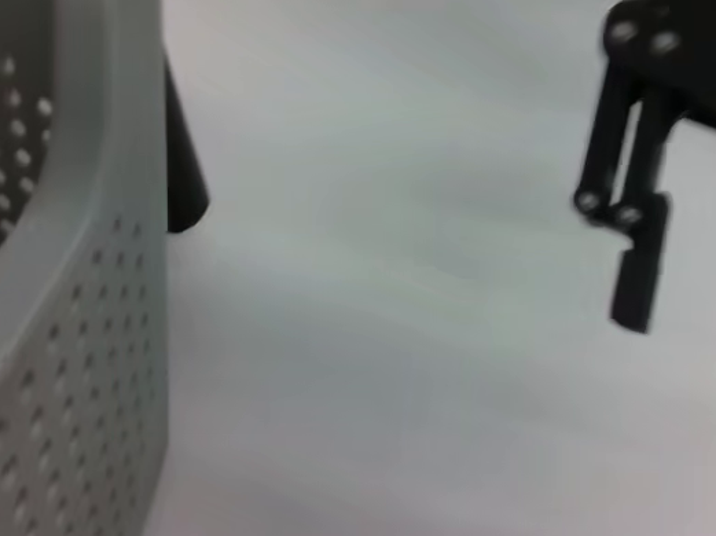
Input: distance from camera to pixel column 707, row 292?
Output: 363 millimeters
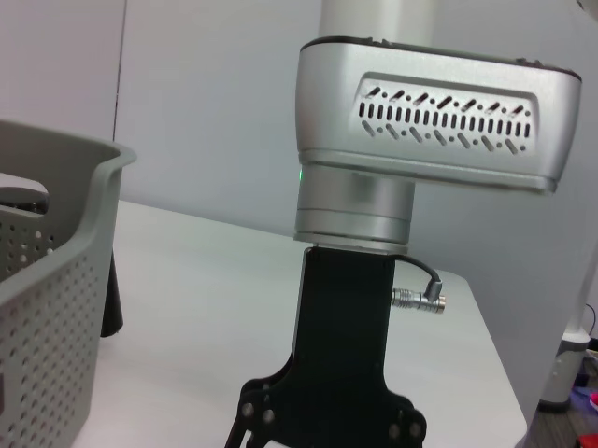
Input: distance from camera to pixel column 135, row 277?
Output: 633 millimeters
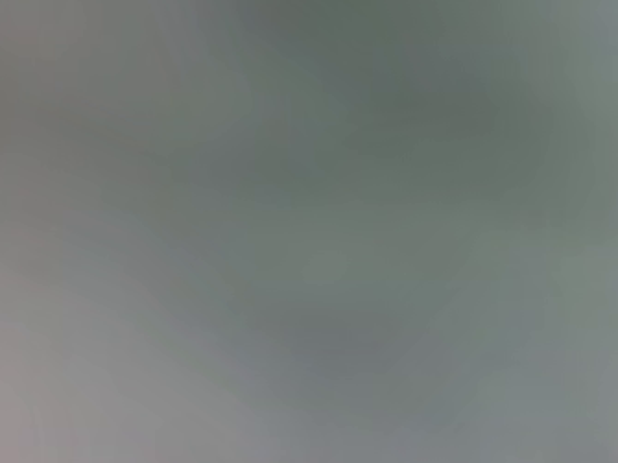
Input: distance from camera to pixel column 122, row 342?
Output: 192 millimeters
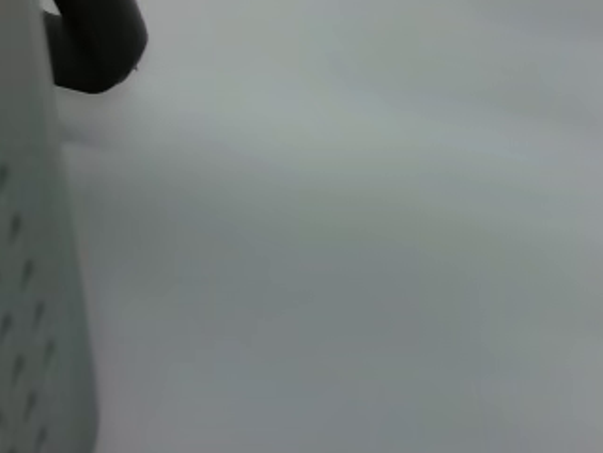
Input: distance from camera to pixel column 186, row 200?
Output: 280 millimeters
